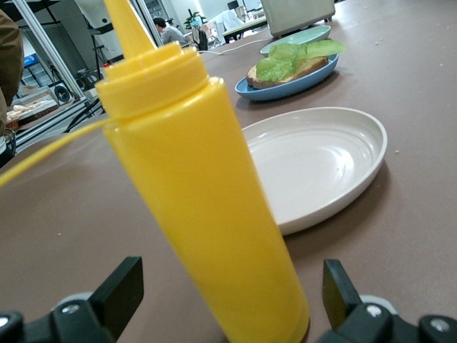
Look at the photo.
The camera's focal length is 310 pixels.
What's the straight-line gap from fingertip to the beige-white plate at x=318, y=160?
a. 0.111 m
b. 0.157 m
b
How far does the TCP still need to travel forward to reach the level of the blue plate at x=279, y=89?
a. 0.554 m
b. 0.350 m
b
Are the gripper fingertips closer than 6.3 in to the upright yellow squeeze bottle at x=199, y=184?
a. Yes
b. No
a
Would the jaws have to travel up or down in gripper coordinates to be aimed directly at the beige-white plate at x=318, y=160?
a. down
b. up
b
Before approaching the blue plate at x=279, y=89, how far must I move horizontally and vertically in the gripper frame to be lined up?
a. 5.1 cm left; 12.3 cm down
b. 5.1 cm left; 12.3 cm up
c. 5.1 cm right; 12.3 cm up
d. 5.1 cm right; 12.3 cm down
c
